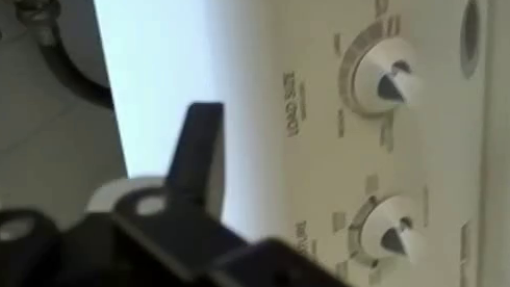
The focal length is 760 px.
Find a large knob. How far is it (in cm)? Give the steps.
Position in the image: (385, 80)
Endpoints: (352, 84), (415, 67)
Size in the image = sqrt((415 - 352)^2 + (84 - 67)^2) = 65 px
Actual size ≈ 3.4 cm
Depth = focal length * actual size / size in the image = 760 * 3.4 / 65 = 39.8 cm
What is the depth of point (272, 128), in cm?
33.7
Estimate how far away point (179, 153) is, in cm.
13.3
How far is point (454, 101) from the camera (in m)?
0.432
